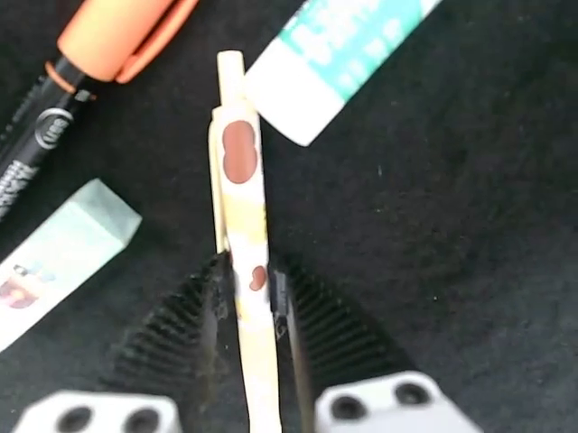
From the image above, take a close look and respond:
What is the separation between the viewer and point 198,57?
97 millimetres

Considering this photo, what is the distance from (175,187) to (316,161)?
0.039m

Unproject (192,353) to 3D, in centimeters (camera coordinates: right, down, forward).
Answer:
(-2.0, 3.2, 9.3)

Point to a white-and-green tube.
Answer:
[334, 54]

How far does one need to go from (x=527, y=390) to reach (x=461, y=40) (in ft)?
0.407

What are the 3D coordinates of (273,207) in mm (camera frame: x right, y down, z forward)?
(-3, -2, 113)

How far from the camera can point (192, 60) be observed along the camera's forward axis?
3.84 inches

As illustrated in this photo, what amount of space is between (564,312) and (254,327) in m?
0.099

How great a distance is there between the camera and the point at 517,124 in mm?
104

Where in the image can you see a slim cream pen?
[238, 154]

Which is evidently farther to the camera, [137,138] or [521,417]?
[521,417]

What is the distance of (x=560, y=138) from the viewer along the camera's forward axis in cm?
10.6

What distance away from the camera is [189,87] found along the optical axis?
100mm

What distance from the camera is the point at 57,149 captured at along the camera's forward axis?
0.102 metres

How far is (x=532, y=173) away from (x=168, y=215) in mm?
99

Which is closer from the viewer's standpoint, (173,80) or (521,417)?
(173,80)

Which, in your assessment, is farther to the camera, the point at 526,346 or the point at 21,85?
the point at 526,346

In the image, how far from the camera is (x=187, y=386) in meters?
0.086

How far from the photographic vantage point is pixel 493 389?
14.5 centimetres
